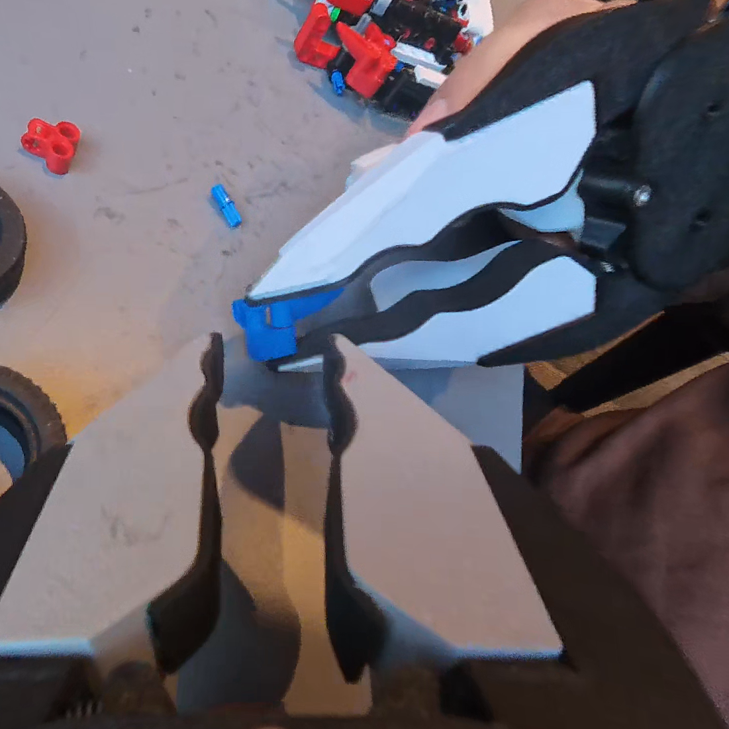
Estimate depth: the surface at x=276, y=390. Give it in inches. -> Approx. 7.0 inches.
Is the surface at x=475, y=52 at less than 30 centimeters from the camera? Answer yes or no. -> Yes.
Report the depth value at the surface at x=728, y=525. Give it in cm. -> Approx. 22.4 centimeters.
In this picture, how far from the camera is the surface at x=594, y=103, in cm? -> Approx. 15.3 centimeters.
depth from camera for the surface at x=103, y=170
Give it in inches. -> Approx. 6.8 inches.
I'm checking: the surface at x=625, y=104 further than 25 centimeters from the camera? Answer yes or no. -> No.
